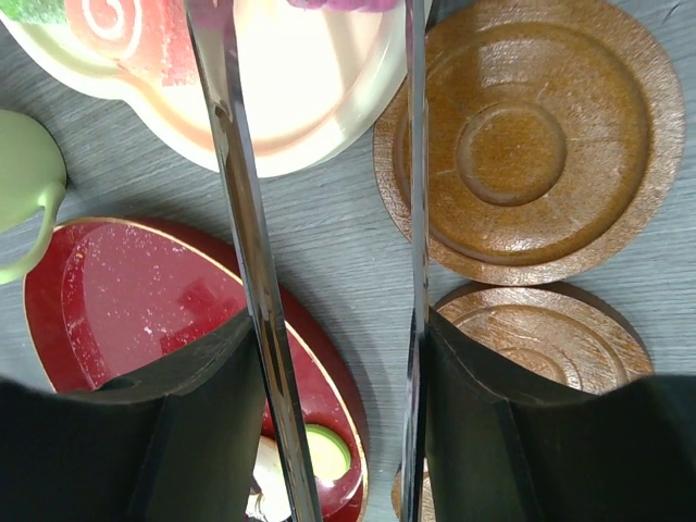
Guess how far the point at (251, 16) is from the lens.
about 17.8 centimeters
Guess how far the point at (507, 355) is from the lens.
about 20.0 centimeters
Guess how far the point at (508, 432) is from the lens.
about 5.8 centimeters
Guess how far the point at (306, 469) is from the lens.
about 12.5 centimeters
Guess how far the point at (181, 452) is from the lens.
about 6.9 centimeters
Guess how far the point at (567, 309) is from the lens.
about 17.6 centimeters
